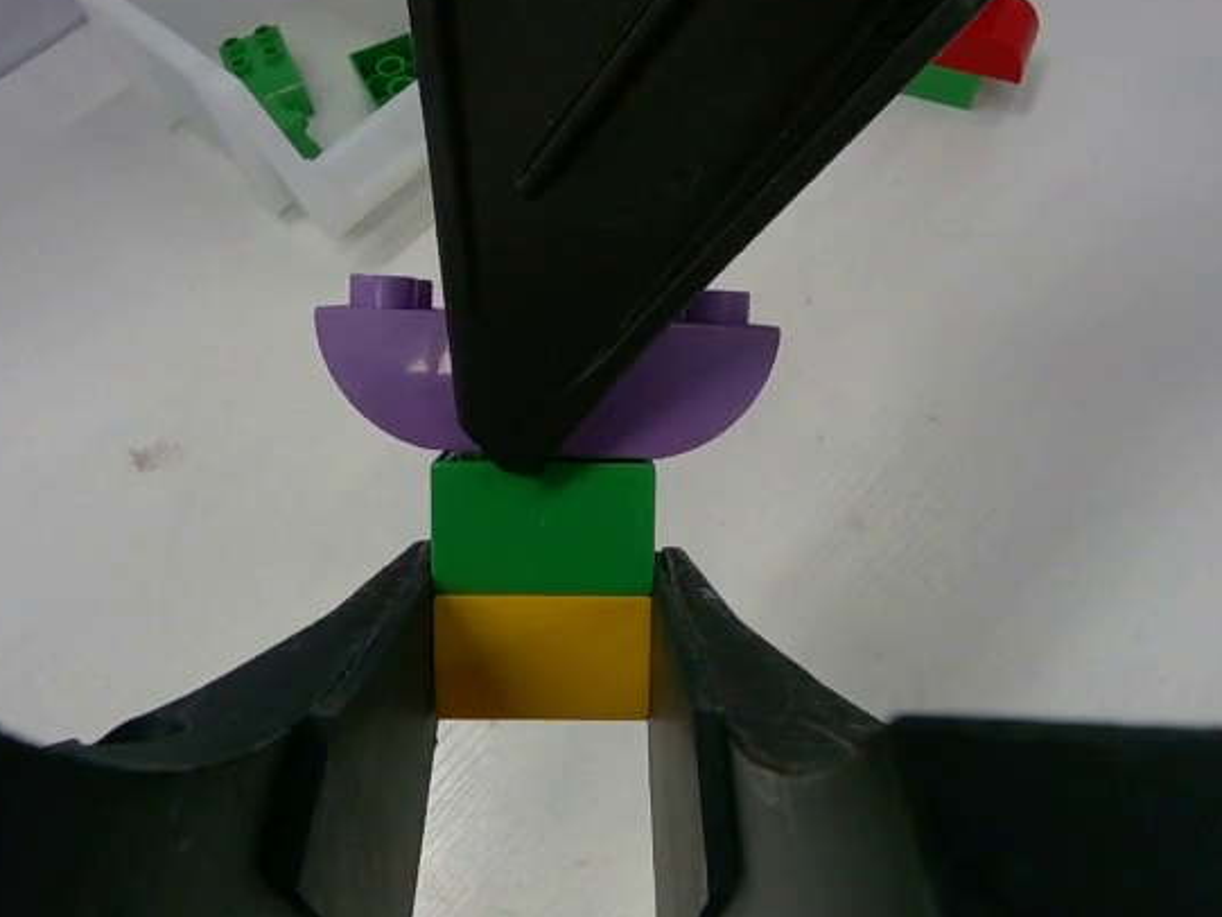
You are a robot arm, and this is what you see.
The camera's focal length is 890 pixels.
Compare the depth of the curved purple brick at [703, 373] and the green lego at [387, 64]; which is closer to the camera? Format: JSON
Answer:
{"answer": "curved purple brick"}
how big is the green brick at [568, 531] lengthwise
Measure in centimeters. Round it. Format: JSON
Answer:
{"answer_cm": 3}
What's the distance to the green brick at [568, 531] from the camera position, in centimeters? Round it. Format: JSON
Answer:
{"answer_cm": 12}
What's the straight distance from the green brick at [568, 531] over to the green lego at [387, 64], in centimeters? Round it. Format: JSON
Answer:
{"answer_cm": 35}
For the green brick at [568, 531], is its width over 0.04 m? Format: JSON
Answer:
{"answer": false}
